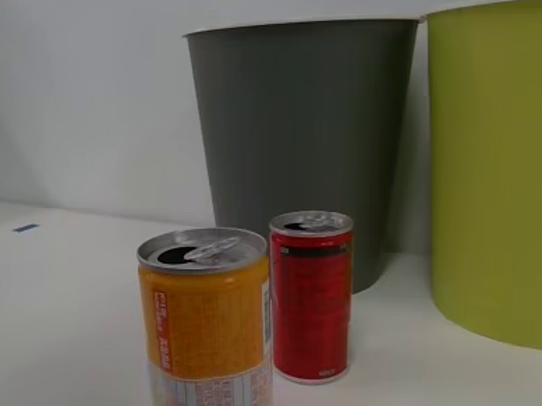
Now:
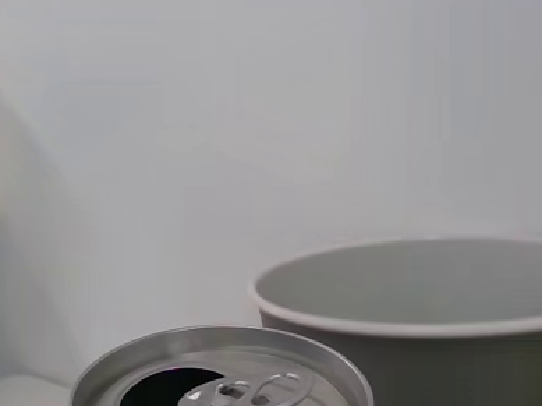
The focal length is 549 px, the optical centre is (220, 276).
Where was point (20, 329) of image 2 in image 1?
out of view
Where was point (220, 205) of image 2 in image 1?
[156, 21]
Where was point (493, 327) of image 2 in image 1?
[321, 18]
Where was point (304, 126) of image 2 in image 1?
out of view
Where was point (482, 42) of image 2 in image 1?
out of view
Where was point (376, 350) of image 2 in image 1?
[257, 38]
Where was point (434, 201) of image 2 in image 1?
[312, 5]
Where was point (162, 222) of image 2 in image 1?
[107, 40]
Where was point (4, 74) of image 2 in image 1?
out of view
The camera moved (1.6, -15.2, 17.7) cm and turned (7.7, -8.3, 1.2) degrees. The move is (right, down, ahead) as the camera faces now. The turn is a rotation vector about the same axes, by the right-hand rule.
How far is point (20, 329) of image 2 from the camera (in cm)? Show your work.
Match in image 1: out of view, so can't triangulate
Depth ≈ 84.7 cm
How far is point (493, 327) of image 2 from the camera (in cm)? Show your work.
Match in image 1: (321, 18)
Lens distortion: small
With the camera's turn undone = (321, 18) rotated by (-7.7, 8.3, -1.2) degrees = (394, 93)
Disparity in y = 93 - 327 = -234 px
Pixels from centre = 93 - 276 = -183 px
Depth = (focal length × move down - pixels from centre × move ahead) / disparity = (549 × (-15.2) - (-183) × 17.7) / (-234) = (-8344.8 - (-3239.1)) / (-234) = -5105.7 / (-234) = 21.8 cm
